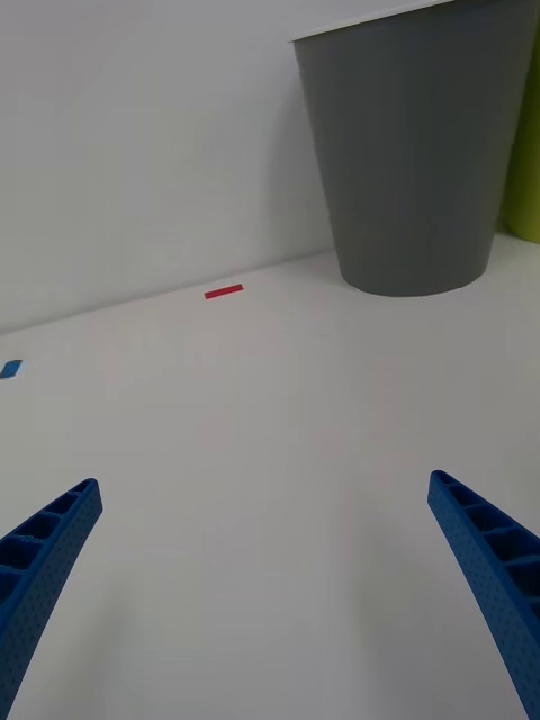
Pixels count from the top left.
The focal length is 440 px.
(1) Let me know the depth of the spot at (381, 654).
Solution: 17.6 centimeters
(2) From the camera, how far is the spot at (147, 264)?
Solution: 53.8 centimeters
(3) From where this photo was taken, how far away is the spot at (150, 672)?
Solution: 18.8 centimeters
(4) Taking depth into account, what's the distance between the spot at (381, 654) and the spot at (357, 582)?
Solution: 3.3 centimeters
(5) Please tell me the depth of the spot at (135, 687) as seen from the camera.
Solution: 18.3 centimeters
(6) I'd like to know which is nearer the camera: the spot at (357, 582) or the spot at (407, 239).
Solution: the spot at (357, 582)
